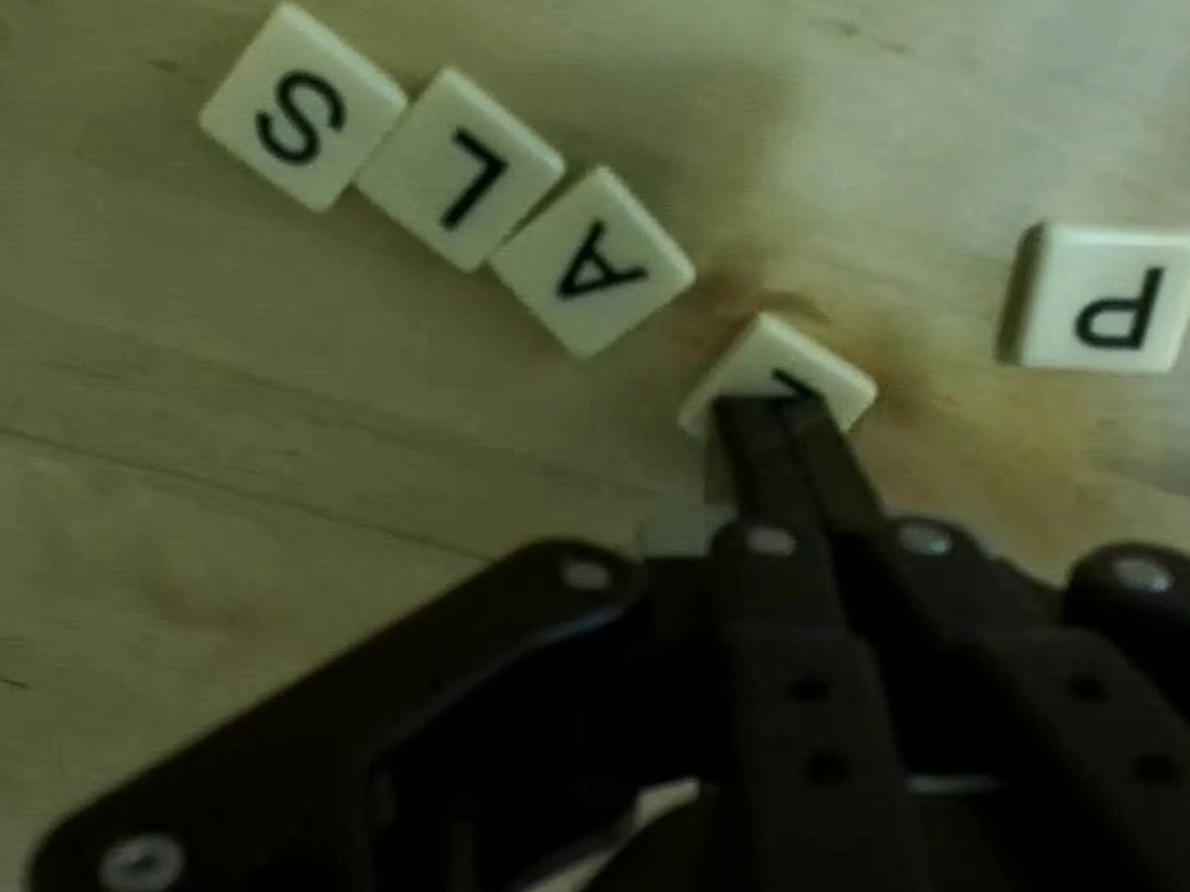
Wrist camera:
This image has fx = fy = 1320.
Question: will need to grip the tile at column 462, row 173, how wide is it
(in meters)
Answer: 0.02 m

